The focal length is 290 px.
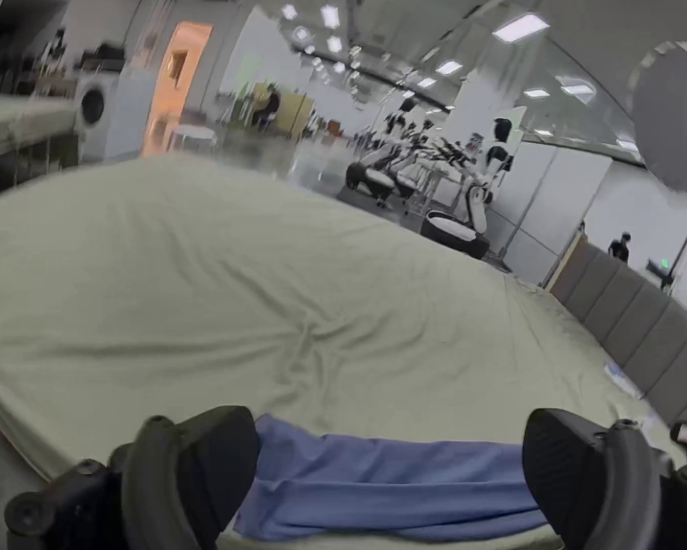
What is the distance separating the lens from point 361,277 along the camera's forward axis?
0.637m

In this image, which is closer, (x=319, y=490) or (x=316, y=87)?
(x=319, y=490)

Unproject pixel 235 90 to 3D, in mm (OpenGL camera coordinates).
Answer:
(-2891, 4589, -6167)

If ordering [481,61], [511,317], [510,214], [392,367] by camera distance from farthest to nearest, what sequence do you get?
[481,61]
[510,214]
[511,317]
[392,367]

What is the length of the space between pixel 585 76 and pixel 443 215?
705.4cm

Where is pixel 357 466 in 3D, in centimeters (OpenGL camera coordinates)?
(0.8, -18.6, -24.4)

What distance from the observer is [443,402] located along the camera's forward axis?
0.369 m

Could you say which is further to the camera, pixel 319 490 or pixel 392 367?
pixel 392 367

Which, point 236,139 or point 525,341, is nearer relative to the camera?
point 525,341

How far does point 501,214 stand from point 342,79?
6.423 meters

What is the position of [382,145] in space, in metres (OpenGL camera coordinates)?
(0.519, 1.862, -3.870)

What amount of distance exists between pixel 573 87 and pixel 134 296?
9.716 metres

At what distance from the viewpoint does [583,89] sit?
502.5 cm

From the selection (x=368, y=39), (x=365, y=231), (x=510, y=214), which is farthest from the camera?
(x=368, y=39)

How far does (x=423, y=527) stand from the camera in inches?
7.70

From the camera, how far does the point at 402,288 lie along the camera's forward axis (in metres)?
0.659

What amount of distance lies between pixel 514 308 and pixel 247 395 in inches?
34.08

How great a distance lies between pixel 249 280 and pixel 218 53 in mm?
7684

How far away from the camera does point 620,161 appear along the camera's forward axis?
5.470 m

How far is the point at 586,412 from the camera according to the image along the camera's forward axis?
0.433m

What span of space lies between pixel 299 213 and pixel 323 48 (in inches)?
343.20

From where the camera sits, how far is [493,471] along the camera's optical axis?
265 mm

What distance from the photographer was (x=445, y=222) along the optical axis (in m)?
2.748
